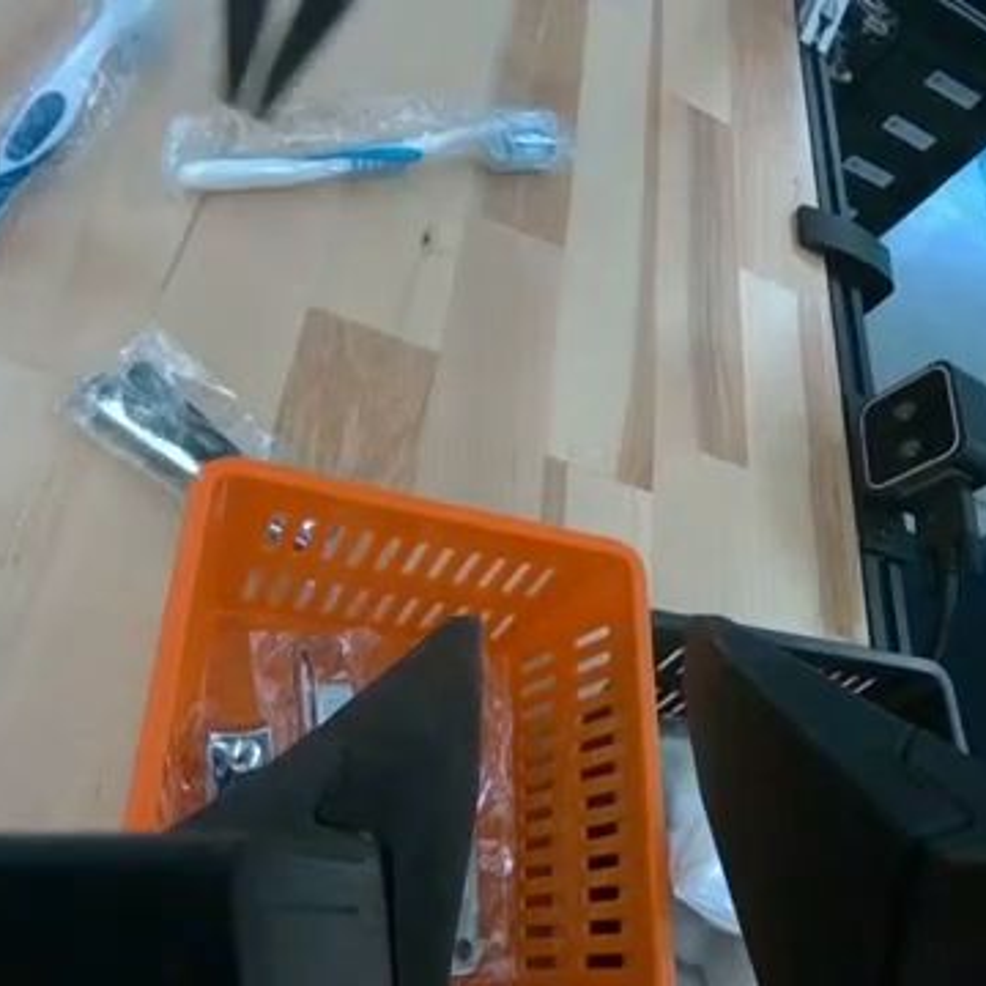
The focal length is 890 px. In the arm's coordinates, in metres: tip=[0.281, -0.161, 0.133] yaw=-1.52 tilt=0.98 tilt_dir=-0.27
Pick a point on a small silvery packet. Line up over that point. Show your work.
Small silvery packet: pixel (162, 414)
Spot straight below the gripper: (309, 858)
Offset right in the picture: about -0.060 m
Offset up in the picture: about 0.115 m
Picture right, in the arm's axes = (cos(yaw), sin(yaw)) = (cos(-1.52), sin(-1.52)) = (0.051, -0.999)
Picture up, in the arm's axes = (-sin(yaw), cos(yaw)) = (0.999, 0.051)
Move = offset right * picture right + offset up * picture up = -0.060 * (0.051, -0.999) + 0.115 * (0.999, 0.051) = (0.112, 0.066) m
New position = tip + move = (0.281, -0.161) + (0.112, 0.066) = (0.393, -0.095) m
Length of the move = sqrt(0.112^2 + 0.066^2) = 0.130 m
Already lined up (within 0.02 m)? 0.130 >= 0.02, so no
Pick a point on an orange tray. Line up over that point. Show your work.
Orange tray: pixel (568, 601)
Spot straight below the gripper: (309, 858)
Offset right in the picture: about 0.052 m
Offset up in the picture: about 0.063 m
Picture right, in the arm's axes = (cos(yaw), sin(yaw)) = (cos(-1.52), sin(-1.52)) = (0.051, -0.999)
Picture up, in the arm's axes = (-sin(yaw), cos(yaw)) = (0.999, 0.051)
Move = offset right * picture right + offset up * picture up = 0.052 * (0.051, -0.999) + 0.063 * (0.999, 0.051) = (0.066, -0.049) m
New position = tip + move = (0.281, -0.161) + (0.066, -0.049) = (0.347, -0.210) m
Length of the move = sqrt(0.066^2 + (-0.049)^2) = 0.082 m
Already lined up (within 0.02 m)? 0.082 >= 0.02, so no
